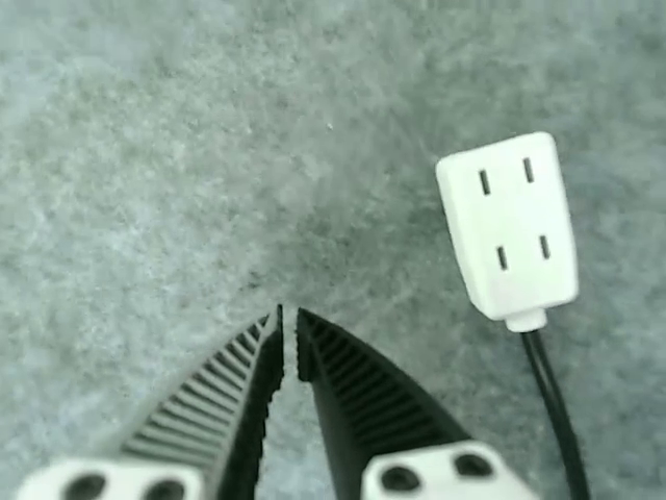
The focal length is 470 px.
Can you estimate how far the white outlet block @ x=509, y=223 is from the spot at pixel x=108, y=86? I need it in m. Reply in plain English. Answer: 0.13 m or so.
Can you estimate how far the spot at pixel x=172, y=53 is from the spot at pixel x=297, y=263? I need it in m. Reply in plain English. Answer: 0.08 m or so.
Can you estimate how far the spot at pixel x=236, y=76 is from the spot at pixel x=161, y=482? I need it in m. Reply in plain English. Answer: 0.11 m or so.
